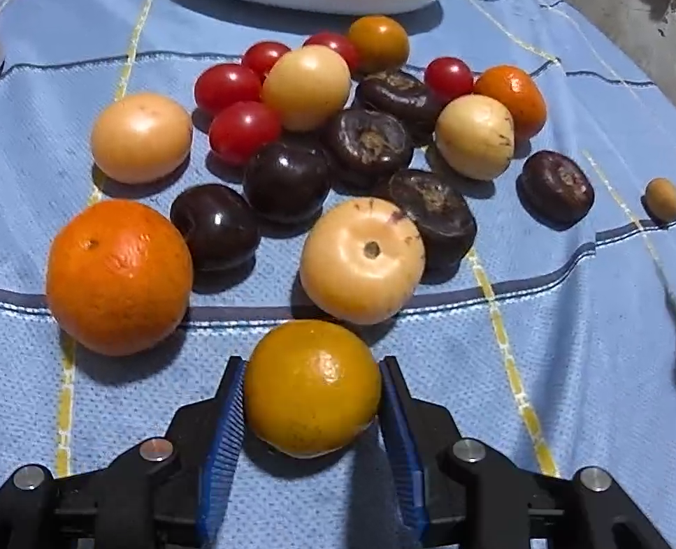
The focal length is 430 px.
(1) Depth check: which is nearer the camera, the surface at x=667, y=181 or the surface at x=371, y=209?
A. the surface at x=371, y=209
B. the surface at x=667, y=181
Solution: A.
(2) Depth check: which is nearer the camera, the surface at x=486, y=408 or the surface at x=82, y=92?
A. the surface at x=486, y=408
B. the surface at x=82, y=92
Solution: A.
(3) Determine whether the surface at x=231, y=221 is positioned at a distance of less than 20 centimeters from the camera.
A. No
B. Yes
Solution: B.
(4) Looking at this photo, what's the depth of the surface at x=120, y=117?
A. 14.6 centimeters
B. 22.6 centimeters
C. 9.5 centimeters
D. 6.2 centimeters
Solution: A.
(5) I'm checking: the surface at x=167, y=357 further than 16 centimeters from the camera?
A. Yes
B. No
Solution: B.
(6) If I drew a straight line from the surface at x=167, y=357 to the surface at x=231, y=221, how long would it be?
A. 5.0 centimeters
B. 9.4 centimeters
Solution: A.
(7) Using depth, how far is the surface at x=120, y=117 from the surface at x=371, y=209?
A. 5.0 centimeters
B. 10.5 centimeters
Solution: B.
